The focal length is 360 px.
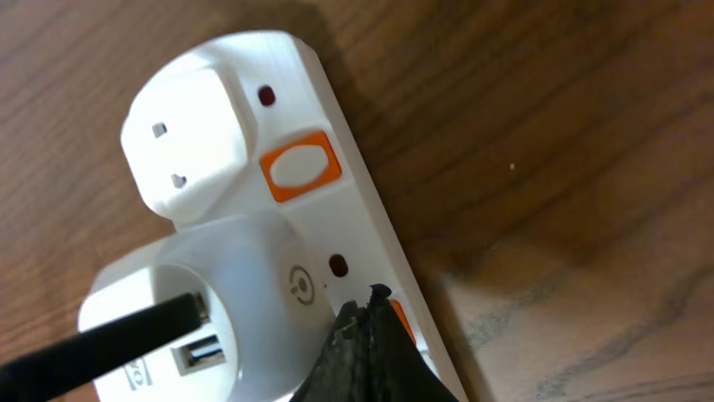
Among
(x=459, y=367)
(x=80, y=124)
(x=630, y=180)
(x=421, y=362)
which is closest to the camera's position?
(x=421, y=362)

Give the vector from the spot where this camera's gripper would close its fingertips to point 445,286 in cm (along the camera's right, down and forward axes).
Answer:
(3.0, -0.6, 2.3)

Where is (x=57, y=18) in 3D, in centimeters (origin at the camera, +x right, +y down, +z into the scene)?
(-14.2, -8.6, 17.2)

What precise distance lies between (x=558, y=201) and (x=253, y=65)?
9.9 cm

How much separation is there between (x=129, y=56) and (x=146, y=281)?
12.1cm

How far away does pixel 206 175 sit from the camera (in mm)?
112

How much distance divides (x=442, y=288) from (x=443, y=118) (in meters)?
0.055

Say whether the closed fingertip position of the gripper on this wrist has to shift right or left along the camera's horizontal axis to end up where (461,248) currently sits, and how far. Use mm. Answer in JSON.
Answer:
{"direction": "right", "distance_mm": 34}

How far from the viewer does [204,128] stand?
10.9cm

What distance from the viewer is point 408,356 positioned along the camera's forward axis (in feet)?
0.223

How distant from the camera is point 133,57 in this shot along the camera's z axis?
15.7cm

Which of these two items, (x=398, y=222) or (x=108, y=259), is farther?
(x=108, y=259)

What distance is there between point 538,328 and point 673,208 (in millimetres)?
49

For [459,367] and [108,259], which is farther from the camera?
[108,259]

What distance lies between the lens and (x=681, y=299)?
96mm

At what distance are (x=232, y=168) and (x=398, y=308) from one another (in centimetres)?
6.5

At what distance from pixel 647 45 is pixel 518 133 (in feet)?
0.123

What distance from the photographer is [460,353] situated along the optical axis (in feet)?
0.388

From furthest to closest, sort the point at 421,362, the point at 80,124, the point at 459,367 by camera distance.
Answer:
the point at 80,124 → the point at 459,367 → the point at 421,362

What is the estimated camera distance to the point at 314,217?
10.6 cm

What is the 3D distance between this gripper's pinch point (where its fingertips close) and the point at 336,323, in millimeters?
14

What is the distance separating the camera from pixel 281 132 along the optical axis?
0.108 m

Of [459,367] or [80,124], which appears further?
[80,124]

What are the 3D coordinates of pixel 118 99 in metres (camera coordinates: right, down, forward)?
(-0.106, -0.045, 0.162)

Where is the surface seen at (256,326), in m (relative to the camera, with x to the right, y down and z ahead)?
(-0.021, 0.027, 0.077)

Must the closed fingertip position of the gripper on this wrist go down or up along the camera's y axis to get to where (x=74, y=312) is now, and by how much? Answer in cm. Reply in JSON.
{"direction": "down", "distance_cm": 2.4}

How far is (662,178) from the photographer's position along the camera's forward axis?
0.313 ft
